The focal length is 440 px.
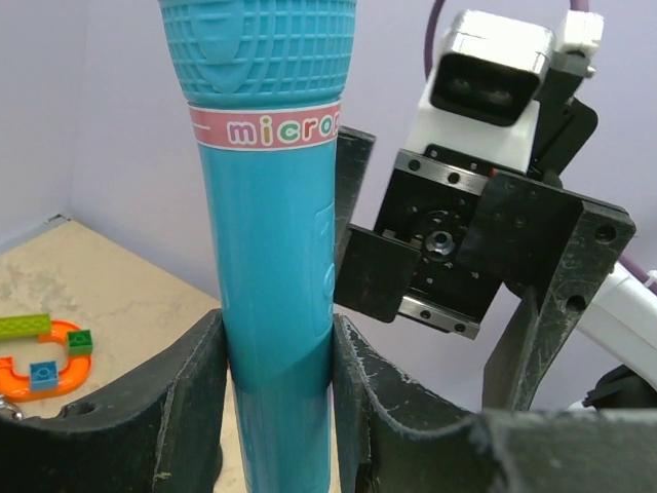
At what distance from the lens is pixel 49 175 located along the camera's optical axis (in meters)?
0.783

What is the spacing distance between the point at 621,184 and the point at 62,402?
788mm

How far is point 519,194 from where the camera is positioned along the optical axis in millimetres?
199

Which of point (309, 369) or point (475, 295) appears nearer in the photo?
point (309, 369)

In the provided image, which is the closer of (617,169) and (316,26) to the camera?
(316,26)

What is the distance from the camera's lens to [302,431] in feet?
0.436

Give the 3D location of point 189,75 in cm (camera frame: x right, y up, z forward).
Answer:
(-2.9, 3.6, 9.1)

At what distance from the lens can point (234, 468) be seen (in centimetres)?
58.9

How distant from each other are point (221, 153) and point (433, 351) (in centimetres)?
75.5

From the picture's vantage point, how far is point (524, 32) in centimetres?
18.2

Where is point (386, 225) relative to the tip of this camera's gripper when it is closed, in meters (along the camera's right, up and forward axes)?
(0.047, 0.037, 0.088)

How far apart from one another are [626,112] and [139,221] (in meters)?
0.801

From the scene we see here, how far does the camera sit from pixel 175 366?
0.309ft

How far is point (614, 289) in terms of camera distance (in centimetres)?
32.9

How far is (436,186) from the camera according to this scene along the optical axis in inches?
8.60

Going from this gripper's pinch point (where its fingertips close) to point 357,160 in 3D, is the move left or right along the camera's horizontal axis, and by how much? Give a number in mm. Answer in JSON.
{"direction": "right", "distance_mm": 30}

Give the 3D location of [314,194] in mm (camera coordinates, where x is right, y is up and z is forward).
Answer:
(-3, 12, 105)

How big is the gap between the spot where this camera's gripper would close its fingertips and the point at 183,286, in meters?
0.733

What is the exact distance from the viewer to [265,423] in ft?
0.426

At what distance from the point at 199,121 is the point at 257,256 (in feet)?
0.111

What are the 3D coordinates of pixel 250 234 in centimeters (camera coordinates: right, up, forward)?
(-1.9, 0.3, 10.5)

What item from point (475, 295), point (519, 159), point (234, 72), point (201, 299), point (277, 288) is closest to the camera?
point (234, 72)

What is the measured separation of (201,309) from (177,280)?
0.083 m

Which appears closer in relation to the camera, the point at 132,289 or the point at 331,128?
the point at 331,128

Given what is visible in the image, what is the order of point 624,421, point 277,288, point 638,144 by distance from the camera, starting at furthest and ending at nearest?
point 638,144, point 277,288, point 624,421

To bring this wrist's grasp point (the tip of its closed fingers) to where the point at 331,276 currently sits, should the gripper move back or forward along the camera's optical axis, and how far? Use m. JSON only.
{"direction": "back", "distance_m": 0.024}

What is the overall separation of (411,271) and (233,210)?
0.142m
